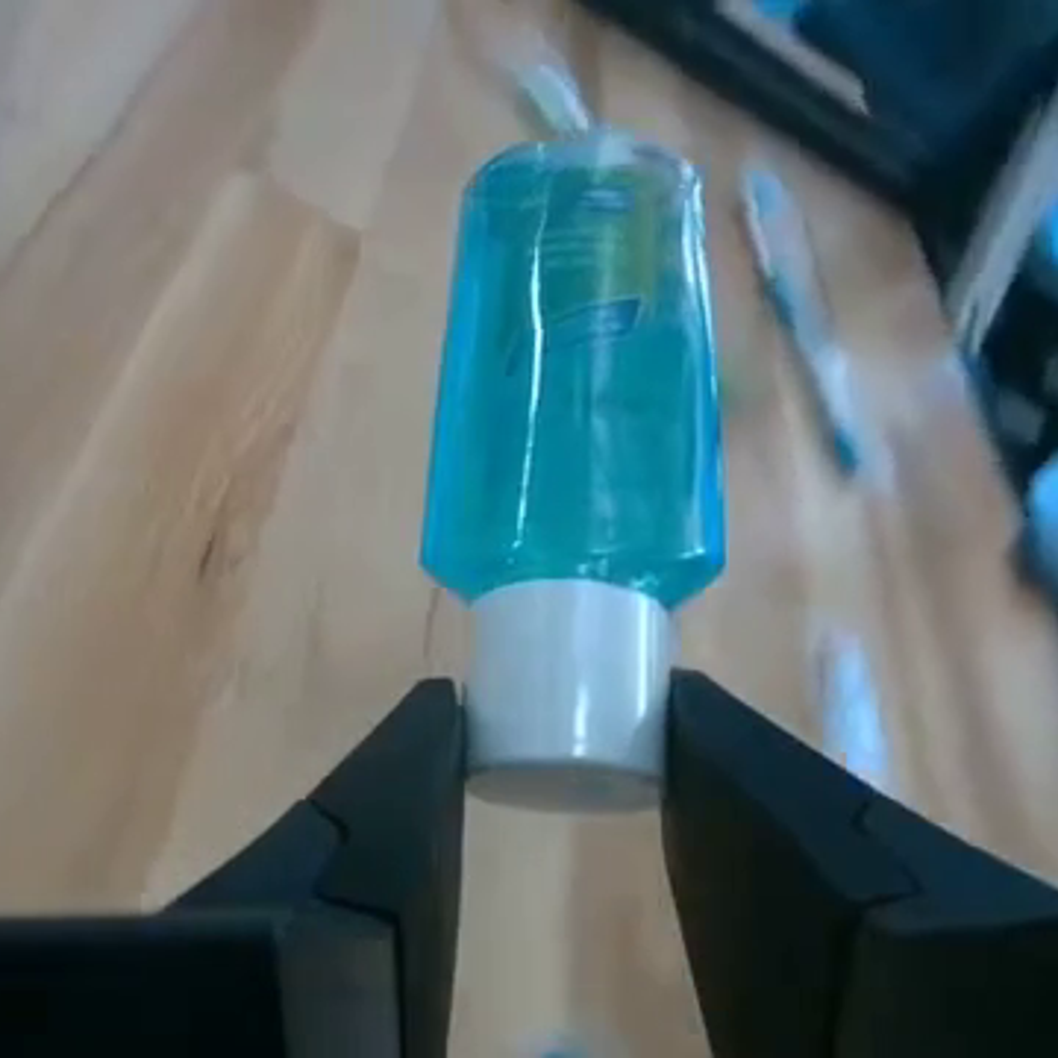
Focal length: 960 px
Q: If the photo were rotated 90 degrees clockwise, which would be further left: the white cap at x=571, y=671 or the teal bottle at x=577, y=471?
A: the white cap
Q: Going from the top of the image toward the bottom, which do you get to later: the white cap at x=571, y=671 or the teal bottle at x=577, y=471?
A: the white cap
